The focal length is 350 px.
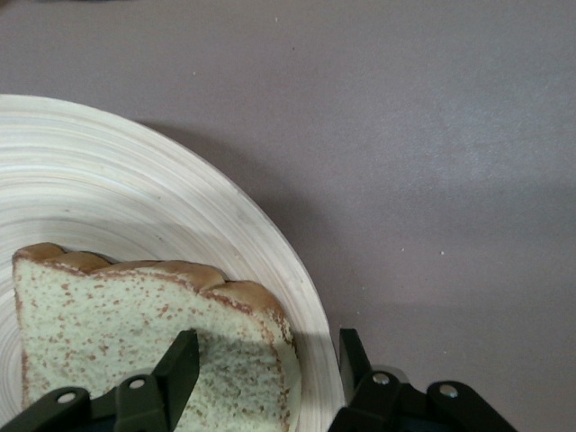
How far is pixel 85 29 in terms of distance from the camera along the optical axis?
0.604 feet

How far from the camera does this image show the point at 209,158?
18.7 centimetres

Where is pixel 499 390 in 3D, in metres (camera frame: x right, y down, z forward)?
(0.117, 0.096, 0.192)

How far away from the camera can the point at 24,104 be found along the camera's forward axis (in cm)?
14.9

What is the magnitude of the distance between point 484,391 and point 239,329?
0.15 metres

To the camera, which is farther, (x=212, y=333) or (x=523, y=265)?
(x=523, y=265)

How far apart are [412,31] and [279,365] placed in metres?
0.17

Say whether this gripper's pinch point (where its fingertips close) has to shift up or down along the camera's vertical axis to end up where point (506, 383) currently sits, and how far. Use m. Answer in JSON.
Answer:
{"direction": "down", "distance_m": 0.033}

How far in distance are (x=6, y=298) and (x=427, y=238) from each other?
229 mm

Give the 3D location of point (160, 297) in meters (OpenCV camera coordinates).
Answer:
(-0.057, 0.035, 0.152)

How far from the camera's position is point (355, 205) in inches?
7.35

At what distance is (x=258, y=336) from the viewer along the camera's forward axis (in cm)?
14.5

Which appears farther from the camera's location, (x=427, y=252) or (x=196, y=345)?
(x=427, y=252)

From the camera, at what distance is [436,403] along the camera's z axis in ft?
0.32

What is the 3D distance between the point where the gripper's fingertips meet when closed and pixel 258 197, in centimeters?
7.5

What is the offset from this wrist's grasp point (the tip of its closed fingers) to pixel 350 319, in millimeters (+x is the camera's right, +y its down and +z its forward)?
(44, -3, 29)

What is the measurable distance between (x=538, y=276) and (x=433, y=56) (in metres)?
0.13

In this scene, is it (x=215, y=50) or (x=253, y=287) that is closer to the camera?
(x=253, y=287)

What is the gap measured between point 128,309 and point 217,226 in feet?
0.18

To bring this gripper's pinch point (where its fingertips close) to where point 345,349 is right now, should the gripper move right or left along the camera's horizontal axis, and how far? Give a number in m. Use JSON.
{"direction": "right", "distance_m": 0.032}

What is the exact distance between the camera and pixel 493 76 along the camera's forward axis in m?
0.18

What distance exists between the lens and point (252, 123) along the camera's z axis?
0.607 ft

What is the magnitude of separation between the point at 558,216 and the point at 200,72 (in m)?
0.20

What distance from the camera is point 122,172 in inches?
6.20

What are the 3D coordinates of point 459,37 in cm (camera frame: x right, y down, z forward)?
(8.7, -9.2, 17.7)
